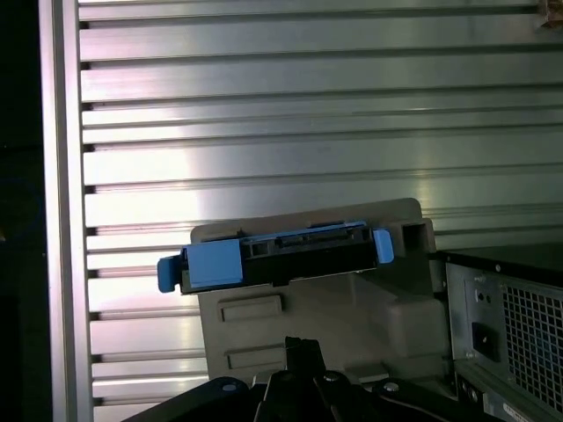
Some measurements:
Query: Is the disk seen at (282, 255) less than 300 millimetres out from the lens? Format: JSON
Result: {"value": true}
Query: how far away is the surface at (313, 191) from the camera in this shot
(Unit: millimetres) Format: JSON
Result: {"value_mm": 333}
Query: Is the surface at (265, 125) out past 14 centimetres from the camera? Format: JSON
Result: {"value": true}
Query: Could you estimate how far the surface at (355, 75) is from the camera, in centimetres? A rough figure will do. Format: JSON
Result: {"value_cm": 34}
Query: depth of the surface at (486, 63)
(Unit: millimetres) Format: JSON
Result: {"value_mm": 342}
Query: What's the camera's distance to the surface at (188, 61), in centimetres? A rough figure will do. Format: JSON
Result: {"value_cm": 34}
